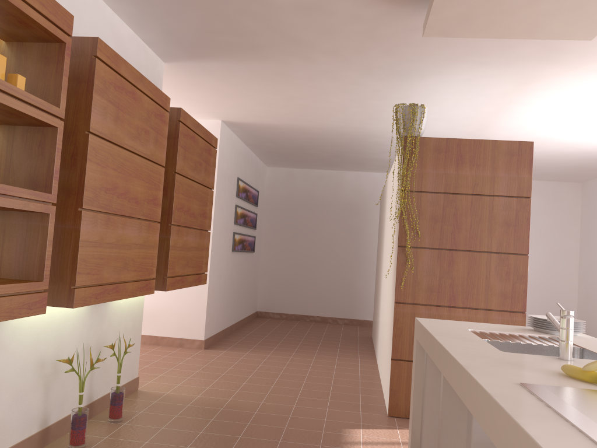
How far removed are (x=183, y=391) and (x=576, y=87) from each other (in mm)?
3764

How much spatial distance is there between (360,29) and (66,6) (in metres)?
1.66

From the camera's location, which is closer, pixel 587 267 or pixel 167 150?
pixel 167 150

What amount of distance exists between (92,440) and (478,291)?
2620 millimetres

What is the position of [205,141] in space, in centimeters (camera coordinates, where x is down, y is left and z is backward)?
(-63, 71, -395)

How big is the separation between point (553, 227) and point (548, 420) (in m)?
7.86

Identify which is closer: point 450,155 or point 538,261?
point 450,155

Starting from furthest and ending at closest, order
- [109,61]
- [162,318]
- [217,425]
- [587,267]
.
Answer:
1. [587,267]
2. [162,318]
3. [217,425]
4. [109,61]

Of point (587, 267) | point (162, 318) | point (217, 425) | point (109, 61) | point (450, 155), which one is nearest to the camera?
point (109, 61)

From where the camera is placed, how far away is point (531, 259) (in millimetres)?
8104

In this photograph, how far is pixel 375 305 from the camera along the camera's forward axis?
6706 millimetres

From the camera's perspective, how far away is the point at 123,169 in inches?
103

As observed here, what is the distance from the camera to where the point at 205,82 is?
14.5ft

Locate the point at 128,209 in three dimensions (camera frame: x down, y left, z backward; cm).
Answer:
(-8, 89, -270)

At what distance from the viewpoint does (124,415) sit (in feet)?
10.8

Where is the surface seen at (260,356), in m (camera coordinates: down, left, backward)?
(1.38, 0.40, -5.38)

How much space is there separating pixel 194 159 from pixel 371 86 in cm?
158

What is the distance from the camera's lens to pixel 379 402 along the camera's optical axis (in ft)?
13.1

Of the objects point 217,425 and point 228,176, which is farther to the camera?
point 228,176

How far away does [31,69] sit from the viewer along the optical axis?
207cm

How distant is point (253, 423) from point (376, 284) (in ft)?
12.8

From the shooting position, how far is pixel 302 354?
5663 millimetres

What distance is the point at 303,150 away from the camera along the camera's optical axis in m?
7.03
